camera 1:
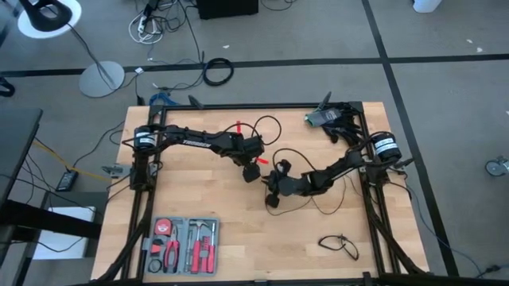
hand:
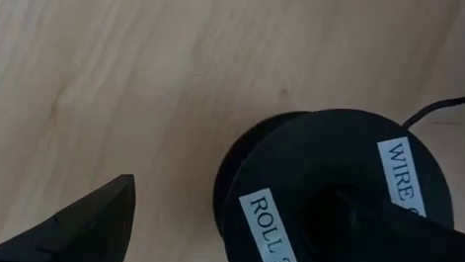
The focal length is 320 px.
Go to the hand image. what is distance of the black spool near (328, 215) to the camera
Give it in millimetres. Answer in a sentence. The range from the camera to the black spool near (328, 215) is 91 mm.
